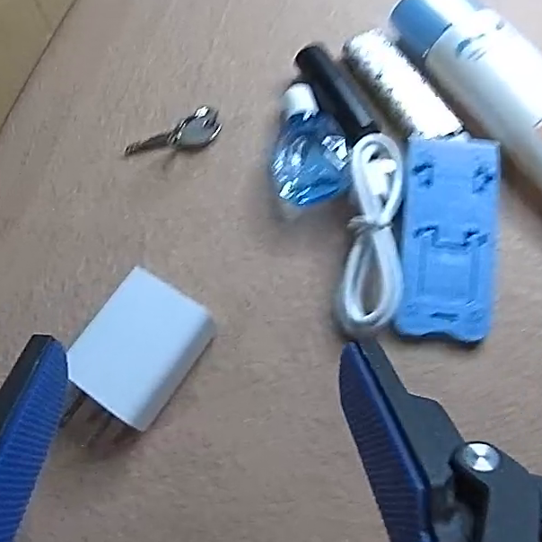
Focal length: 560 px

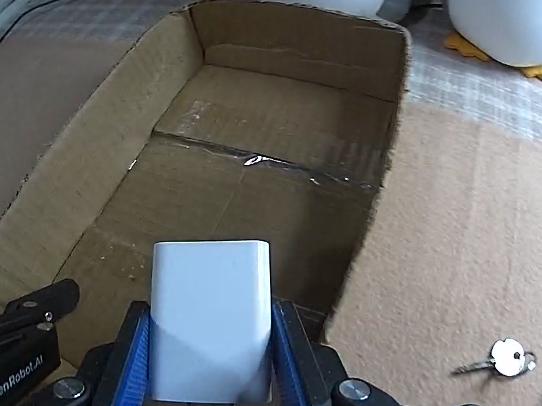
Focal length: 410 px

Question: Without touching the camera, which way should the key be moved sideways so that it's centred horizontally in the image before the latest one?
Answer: Right

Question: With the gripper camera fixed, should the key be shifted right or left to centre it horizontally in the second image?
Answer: Left

